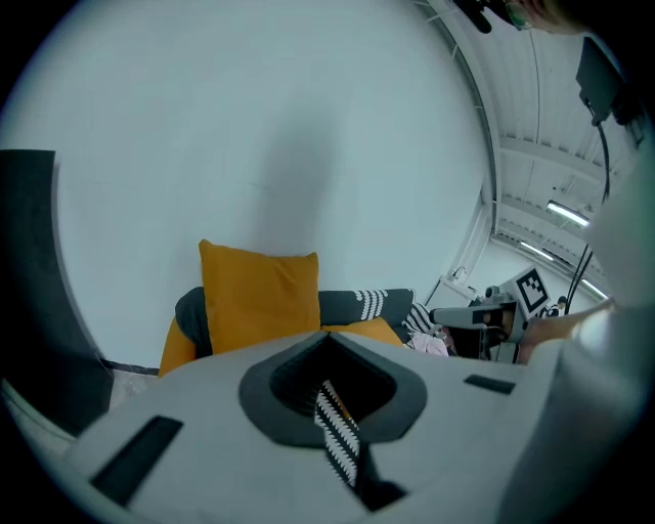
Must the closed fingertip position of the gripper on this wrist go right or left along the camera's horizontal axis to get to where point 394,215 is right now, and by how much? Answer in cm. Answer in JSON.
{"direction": "right", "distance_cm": 34.6}

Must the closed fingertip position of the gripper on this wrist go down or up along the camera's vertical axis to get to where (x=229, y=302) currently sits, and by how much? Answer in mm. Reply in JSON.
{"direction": "down", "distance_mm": 51}

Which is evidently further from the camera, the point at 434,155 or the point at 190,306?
the point at 434,155

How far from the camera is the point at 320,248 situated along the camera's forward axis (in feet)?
2.027

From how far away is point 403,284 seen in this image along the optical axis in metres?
1.159

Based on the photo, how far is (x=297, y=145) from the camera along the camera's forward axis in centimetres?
41.0

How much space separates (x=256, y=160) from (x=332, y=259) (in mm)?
470

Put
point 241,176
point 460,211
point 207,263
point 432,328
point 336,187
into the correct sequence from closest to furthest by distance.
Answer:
point 207,263 < point 241,176 < point 336,187 < point 432,328 < point 460,211

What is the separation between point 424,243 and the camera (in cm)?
108.1

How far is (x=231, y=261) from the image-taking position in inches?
13.69

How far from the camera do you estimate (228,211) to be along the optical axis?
1.298 feet

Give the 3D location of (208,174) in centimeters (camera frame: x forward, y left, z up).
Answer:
(32.4, 32.4, 23.0)

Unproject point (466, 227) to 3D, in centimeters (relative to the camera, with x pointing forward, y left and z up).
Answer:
(167.3, -188.3, 43.2)

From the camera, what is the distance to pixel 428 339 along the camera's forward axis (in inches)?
34.58

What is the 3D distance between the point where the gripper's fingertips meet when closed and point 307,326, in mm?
372

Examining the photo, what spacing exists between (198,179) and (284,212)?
0.273m

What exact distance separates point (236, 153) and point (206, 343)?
57.7 centimetres

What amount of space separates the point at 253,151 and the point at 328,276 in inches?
21.90

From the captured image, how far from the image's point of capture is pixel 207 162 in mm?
308

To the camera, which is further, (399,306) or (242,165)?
(399,306)

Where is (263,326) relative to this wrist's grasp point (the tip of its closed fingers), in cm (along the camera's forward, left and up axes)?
(25.9, 17.7, -12.5)

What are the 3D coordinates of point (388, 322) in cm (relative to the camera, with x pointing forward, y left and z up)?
(103.1, -43.6, -46.2)

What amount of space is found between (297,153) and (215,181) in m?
0.256

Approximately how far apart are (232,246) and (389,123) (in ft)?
2.615

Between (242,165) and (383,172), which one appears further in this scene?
(383,172)

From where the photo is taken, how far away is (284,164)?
41.8 centimetres

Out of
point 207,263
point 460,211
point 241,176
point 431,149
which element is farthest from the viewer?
point 460,211
